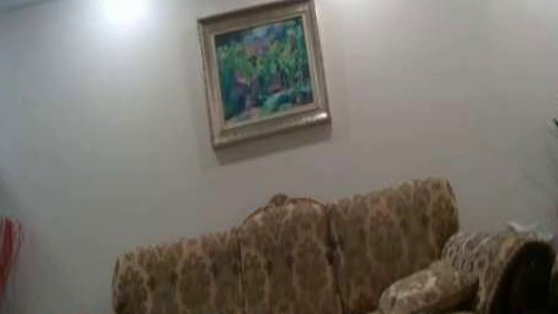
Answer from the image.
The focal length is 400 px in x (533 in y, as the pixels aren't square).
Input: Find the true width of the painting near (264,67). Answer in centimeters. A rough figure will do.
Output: Close to 79 cm.
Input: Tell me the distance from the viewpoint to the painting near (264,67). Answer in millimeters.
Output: 2667 mm from the camera.
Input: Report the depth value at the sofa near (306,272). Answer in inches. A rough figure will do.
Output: 89 in or so.
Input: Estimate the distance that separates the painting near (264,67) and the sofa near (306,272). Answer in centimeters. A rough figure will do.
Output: Straight line: 109 cm.
